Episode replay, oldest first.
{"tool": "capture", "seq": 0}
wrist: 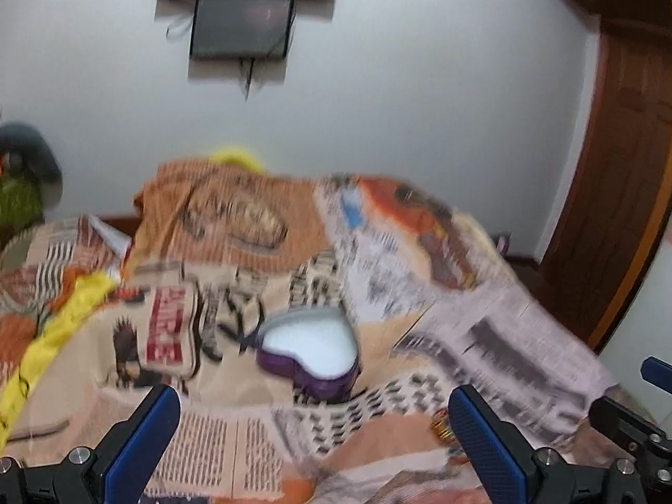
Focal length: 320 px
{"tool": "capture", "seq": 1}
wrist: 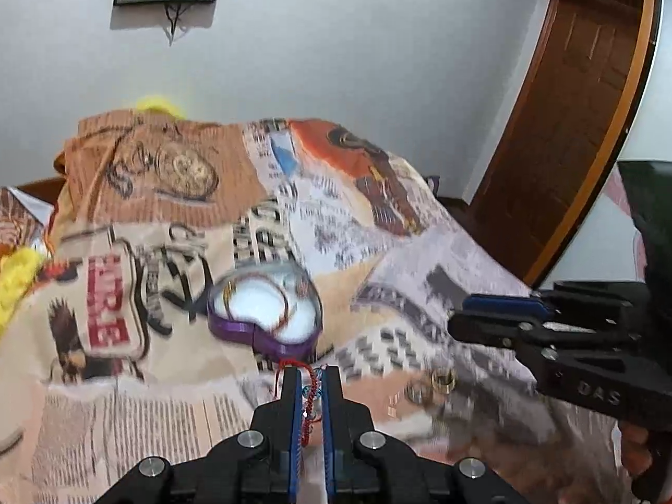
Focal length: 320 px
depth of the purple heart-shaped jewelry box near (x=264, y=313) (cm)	27
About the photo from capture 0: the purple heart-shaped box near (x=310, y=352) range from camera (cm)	29
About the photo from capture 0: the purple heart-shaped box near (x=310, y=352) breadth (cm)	9
